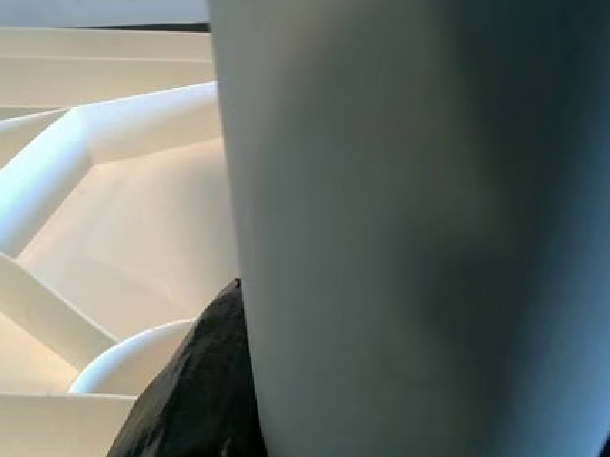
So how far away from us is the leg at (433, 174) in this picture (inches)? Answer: 2 in
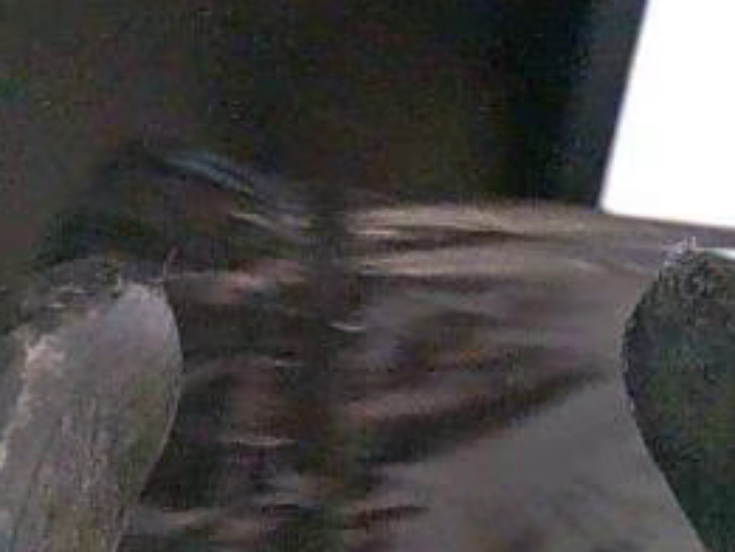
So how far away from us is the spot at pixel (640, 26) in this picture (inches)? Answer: 27 in
